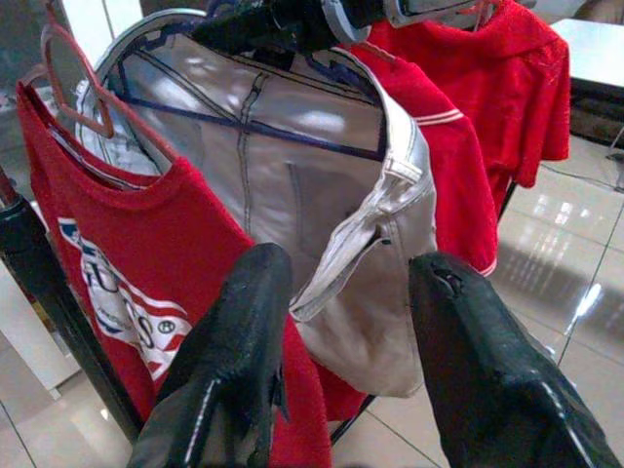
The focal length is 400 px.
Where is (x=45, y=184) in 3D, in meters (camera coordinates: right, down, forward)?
(-0.238, -0.043, 0.347)

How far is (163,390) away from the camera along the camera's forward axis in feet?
0.197

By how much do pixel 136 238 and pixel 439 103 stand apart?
29.8cm

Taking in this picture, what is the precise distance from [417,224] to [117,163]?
253 mm

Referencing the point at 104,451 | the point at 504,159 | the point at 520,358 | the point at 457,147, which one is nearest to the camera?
the point at 520,358

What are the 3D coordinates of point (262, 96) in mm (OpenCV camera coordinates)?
(-43, -114, 327)

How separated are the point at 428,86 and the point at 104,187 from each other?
0.955ft

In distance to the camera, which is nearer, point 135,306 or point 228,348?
point 228,348

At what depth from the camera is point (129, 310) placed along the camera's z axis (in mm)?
378

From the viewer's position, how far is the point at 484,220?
17.33 inches

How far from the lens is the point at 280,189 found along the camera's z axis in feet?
1.218

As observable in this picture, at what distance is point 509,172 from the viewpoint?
639mm

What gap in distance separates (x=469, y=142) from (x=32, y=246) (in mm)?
394

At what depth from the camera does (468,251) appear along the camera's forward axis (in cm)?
45.4

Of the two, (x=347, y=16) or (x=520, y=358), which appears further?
(x=347, y=16)

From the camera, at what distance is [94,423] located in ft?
3.023

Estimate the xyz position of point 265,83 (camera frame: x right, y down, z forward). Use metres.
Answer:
(-0.040, -0.122, 0.322)

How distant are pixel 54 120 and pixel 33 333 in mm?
728

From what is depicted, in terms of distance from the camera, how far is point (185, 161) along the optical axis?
0.750 ft

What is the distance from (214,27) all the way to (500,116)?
485mm

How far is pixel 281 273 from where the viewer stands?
0.089 m

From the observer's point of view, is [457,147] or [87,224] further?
[457,147]

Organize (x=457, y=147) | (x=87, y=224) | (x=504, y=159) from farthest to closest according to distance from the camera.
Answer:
(x=504, y=159) → (x=457, y=147) → (x=87, y=224)
